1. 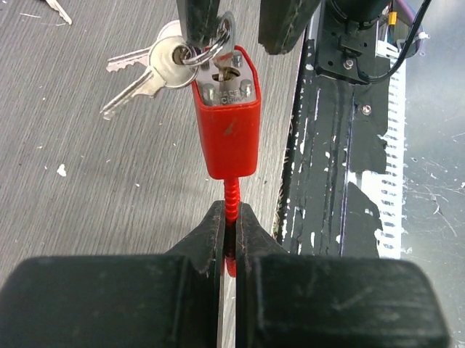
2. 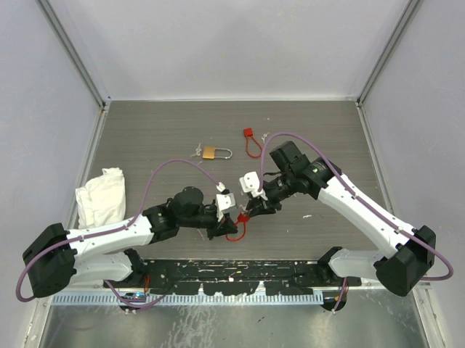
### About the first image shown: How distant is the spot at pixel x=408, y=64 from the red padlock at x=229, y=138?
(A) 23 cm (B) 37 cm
(B)

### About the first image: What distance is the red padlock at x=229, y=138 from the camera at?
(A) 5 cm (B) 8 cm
(B)

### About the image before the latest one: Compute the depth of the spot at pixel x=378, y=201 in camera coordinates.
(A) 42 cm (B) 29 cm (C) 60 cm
(B)

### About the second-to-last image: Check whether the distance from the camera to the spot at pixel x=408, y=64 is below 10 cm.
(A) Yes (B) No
(B)

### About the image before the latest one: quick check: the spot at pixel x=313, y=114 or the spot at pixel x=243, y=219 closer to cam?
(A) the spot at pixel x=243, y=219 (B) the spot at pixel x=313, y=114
(A)

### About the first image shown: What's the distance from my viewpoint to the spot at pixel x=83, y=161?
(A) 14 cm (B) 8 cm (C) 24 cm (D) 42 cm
(C)

